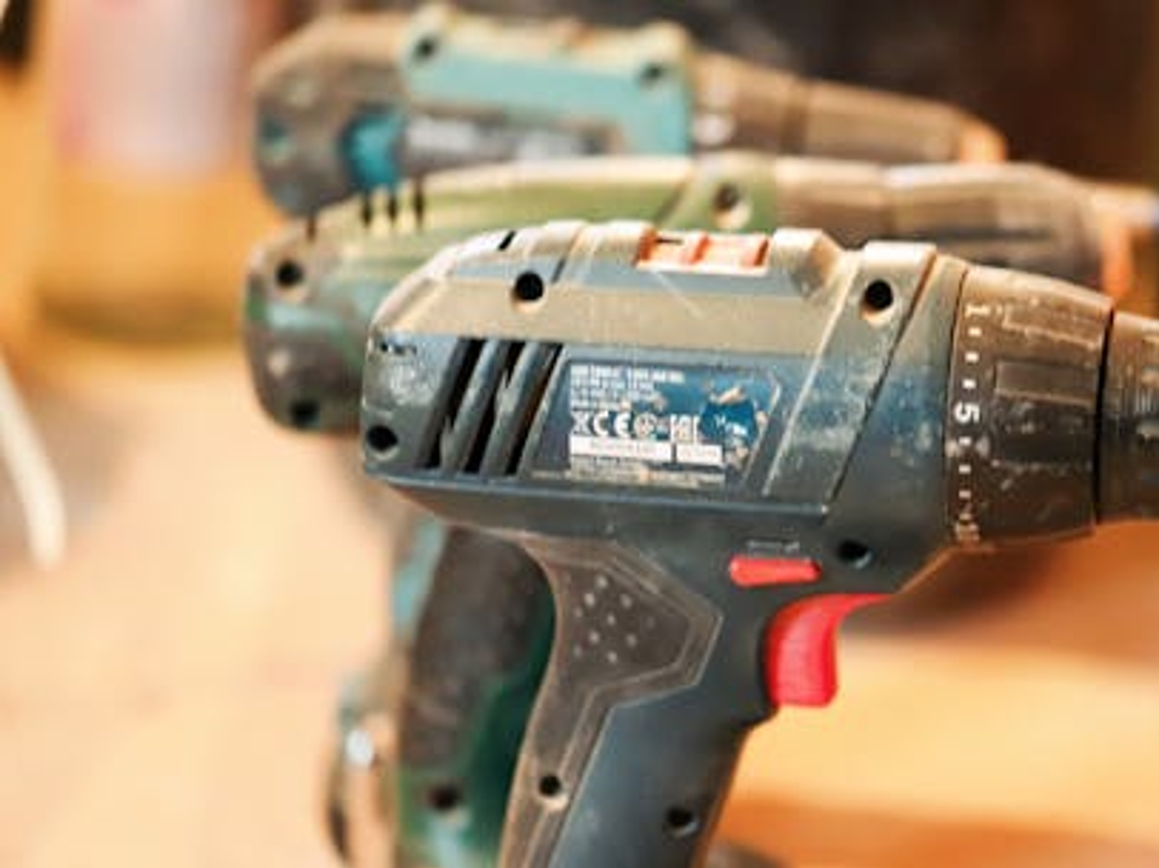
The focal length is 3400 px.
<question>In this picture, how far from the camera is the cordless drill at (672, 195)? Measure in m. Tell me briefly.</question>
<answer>The cordless drill at (672, 195) sits 0.73m from the camera.</answer>
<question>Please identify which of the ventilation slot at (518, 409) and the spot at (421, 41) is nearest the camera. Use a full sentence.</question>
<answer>From the camera's viewpoint, the closer of the ventilation slot at (518, 409) and the spot at (421, 41) is the ventilation slot at (518, 409).</answer>
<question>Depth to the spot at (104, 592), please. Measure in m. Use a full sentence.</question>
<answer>The estimated depth of the spot at (104, 592) from the camera is 0.94m.</answer>
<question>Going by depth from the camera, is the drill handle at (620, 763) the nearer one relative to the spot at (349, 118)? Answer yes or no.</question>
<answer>Yes</answer>
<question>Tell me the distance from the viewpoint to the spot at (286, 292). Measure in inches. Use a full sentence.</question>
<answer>Seen from the camera, the spot at (286, 292) lies at a depth of 29in.</answer>
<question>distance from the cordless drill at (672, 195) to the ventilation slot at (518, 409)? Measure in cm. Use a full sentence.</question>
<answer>The cordless drill at (672, 195) and the ventilation slot at (518, 409) are 10cm apart.</answer>
